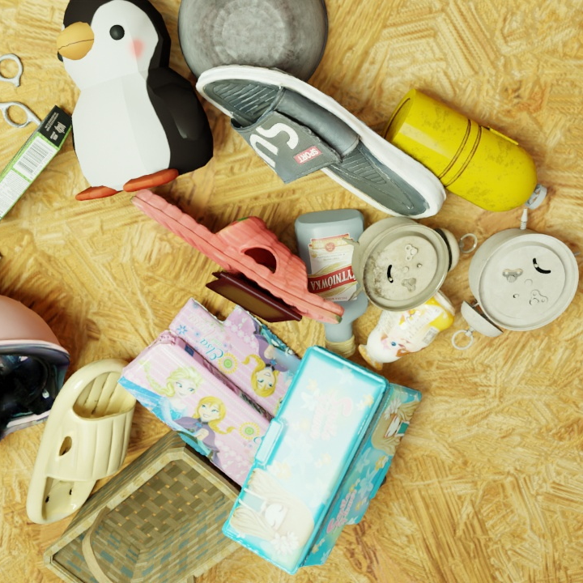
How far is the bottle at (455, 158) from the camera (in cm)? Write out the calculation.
Edges: (390, 118), (544, 197)
Actual span parallel to the image plane ≈ 16.9 cm
Apparent span = √((544 - 390)² + (197 - 118)²) = 173 px
Focal length ≈ 740 px
Distance from the camera = focal length · actual span / apparent span = 740 · 16.9 / 173 = 72.3 cm
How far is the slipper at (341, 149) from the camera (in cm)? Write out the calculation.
Edges: (212, 67), (418, 218)
Actual span parallel to the image plane ≈ 23.8 cm
Apparent span = √((418 - 212)² + (218 - 67)²) = 255 px
Distance from the camera = focal length · actual span / apparent span = 740 · 23.8 / 255 = 69.1 cm
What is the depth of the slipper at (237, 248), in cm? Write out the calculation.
Edges: (137, 191), (342, 313)
Actual span parallel to the image plane ≈ 24.2 cm
Apparent span = √((342 - 137)² + (313 - 191)²) = 239 px
Distance from the camera = focal length · actual span / apparent span = 740 · 24.2 / 239 = 74.9 cm
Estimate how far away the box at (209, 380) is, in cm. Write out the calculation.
Edges: (128, 364), (250, 469)
Actual span parallel to the image plane ≈ 17.9 cm
Apparent span = √((250 - 128)² + (469 - 364)²) = 161 px
Distance from the camera = focal length · actual span / apparent span = 740 · 17.9 / 161 = 82.3 cm
